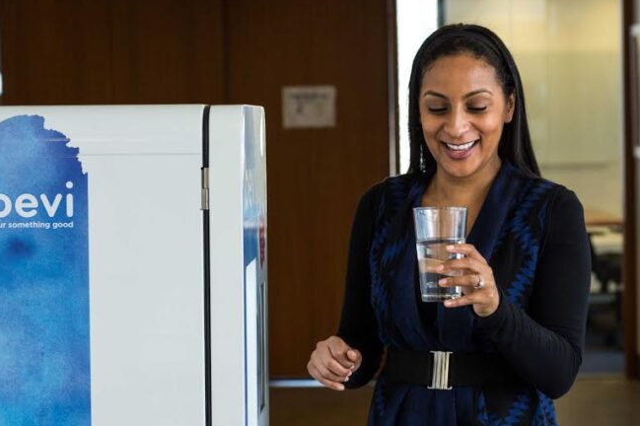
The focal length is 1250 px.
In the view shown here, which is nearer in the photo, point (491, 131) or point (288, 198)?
point (491, 131)

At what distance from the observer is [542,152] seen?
8.38 meters

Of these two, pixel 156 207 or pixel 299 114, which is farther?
pixel 299 114

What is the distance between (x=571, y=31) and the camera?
825 centimetres

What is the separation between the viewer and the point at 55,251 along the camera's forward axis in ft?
5.45

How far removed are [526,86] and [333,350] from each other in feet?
21.4

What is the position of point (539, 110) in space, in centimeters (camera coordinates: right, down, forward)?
(146, -68, 831)

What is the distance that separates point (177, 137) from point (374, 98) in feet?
18.6

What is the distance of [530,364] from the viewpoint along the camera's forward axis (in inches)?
67.5

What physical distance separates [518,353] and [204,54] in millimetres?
5763

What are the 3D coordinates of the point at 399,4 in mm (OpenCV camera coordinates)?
(473, -1235, 7389)

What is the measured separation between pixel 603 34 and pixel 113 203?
7.07 m

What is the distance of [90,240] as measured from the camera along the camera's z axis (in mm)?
1663

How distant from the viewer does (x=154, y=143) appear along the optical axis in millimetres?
1659

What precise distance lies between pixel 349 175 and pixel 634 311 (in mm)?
1889

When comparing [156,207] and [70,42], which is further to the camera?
[70,42]

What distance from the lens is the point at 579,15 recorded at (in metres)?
8.22

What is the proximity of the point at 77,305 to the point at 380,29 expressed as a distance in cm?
576

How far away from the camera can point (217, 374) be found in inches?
65.4

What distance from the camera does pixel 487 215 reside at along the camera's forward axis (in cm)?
186

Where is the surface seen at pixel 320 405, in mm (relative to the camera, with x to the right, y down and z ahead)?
(0, 1064, 6898)
